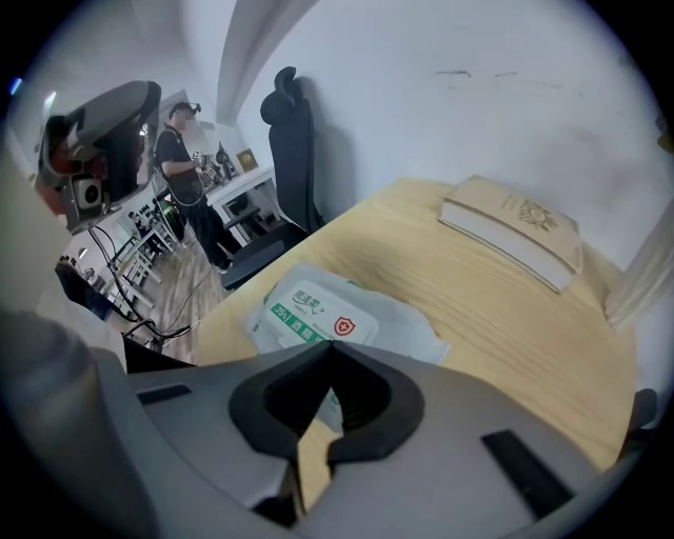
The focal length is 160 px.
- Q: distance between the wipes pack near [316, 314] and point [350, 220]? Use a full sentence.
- Point [350, 220] lies at a distance from the wipes pack near [316, 314] of about 0.230 metres.
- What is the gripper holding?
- The gripper doesn't appear to be holding anything; its jaws are open near the wipes pack.
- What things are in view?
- A wooden table with a wipes pack and a thick book-like object, a black office chair, a person in dark clothes, part of a robot, and the gripper.
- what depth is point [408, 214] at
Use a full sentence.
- The distance between the camera and point [408, 214] comes out to 0.284 metres.
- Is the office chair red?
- No, it's black.
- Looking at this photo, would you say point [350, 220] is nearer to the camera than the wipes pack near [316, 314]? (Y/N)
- N
